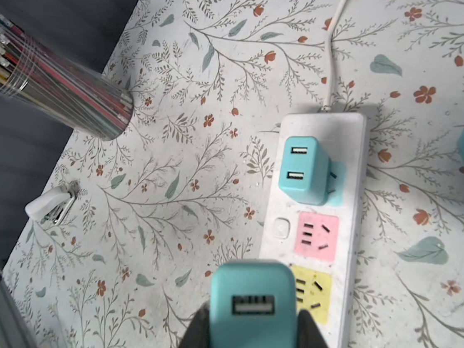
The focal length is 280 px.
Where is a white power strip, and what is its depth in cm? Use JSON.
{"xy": [295, 222], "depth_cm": 24.1}
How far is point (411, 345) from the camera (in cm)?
20.6
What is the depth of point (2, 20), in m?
0.300
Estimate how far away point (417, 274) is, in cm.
21.6
